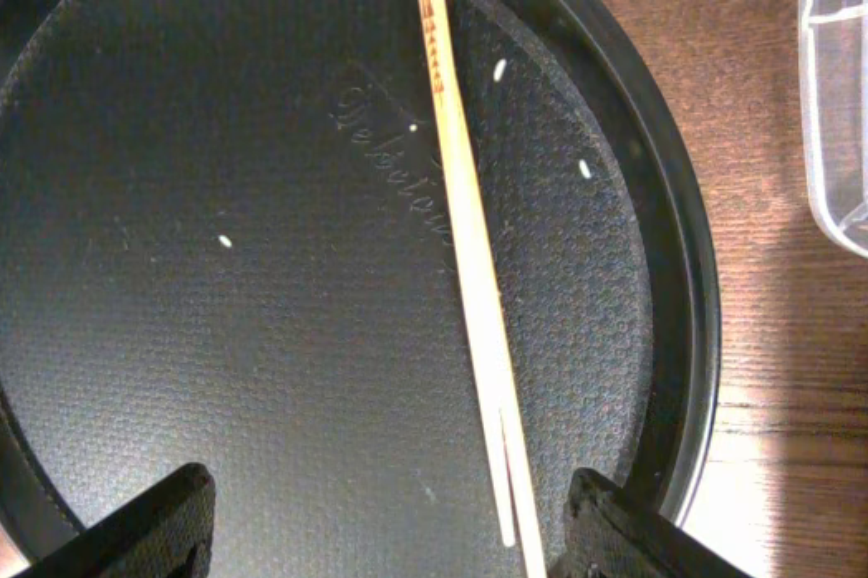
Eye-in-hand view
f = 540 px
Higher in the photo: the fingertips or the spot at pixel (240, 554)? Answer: The fingertips are higher in the photo.
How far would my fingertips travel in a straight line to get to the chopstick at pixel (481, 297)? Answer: About 110 mm from the chopstick at pixel (481, 297).
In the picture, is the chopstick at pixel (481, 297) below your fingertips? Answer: No.
